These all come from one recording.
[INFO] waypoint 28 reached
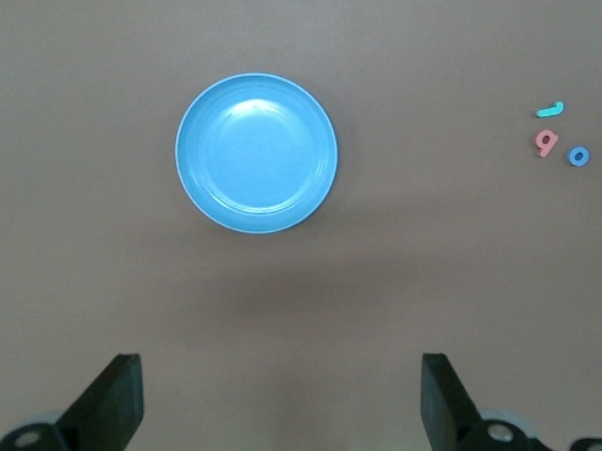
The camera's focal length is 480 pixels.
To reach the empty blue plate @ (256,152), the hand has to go left.
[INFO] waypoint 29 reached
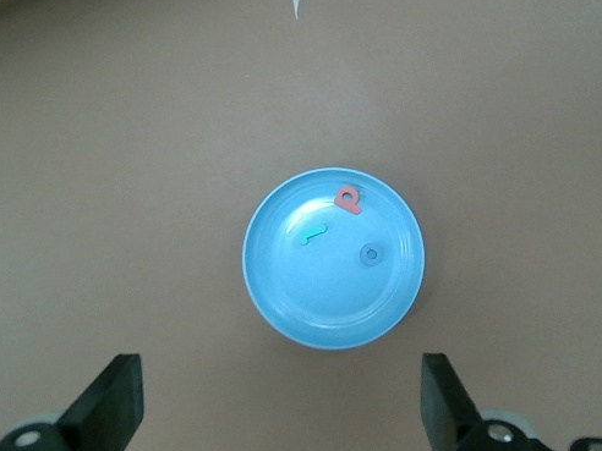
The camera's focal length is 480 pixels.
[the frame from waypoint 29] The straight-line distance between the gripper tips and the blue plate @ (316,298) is 14.5 inches.
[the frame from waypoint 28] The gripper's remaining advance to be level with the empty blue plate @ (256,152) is 17.2 inches.
